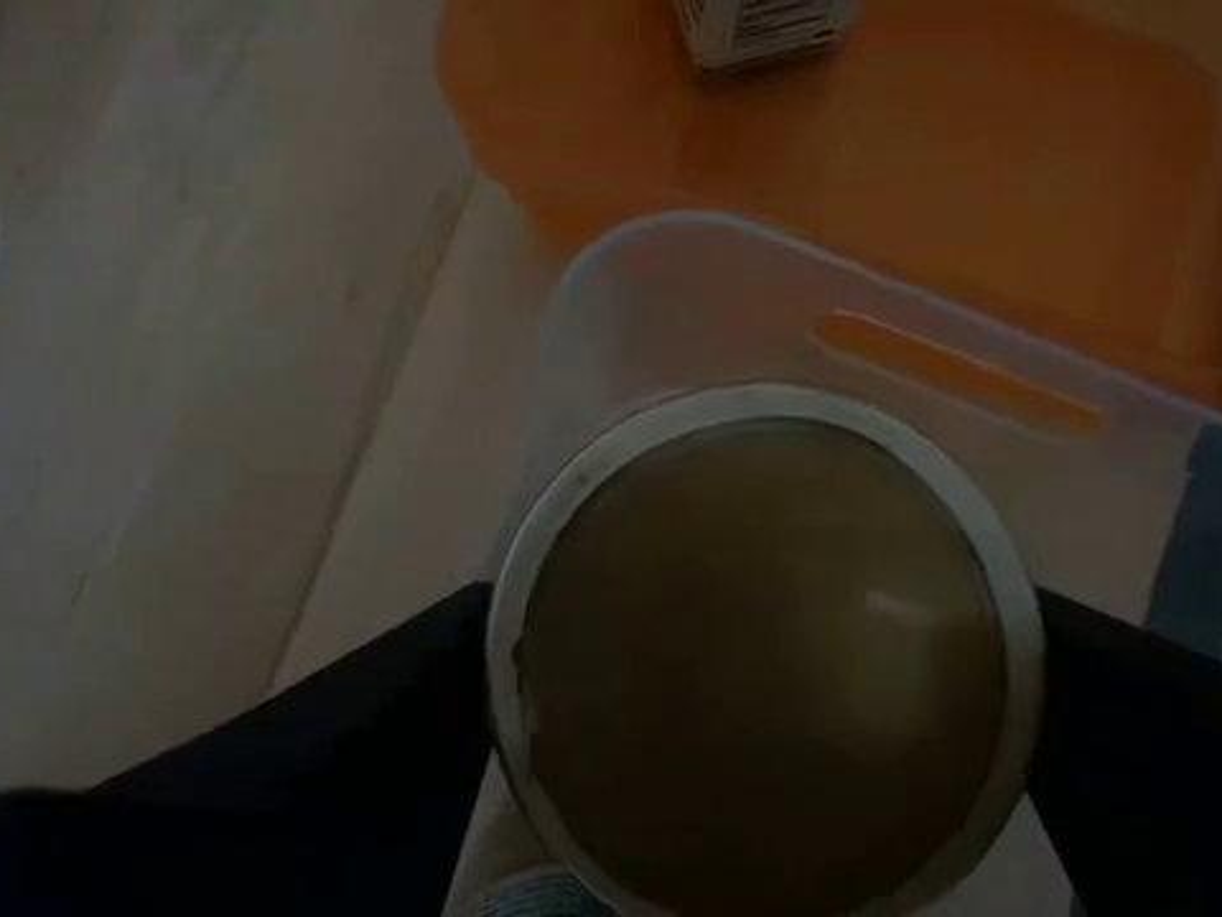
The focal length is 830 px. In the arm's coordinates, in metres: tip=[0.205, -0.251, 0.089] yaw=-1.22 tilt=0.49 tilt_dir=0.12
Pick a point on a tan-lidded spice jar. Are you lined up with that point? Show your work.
Tan-lidded spice jar: pixel (767, 648)
Going straight down, the gripper lands at: (743, 610)
Gap right in the image ~ -0.002 m
Gap up in the image ~ -0.003 m
Image right, in the arm's axes = (cos(yaw), sin(yaw)) = (cos(-1.22), sin(-1.22)) = (0.344, -0.939)
Image up, in the arm's axes = (-sin(yaw), cos(yaw)) = (0.939, 0.344)
Move = gap right * image right + gap up * image up = -0.002 * (0.344, -0.939) + (-0.003) * (0.939, 0.344) = (-0.004, 0.001) m
Goal = tip + move = (0.205, -0.251) + (-0.004, 0.001) = (0.201, -0.250) m
Distance to move = sqrt((-0.004)**2 + 0.001**2) = 0.004 m
Lined up (within 0.02 m)? 0.004 < 0.02, so yes
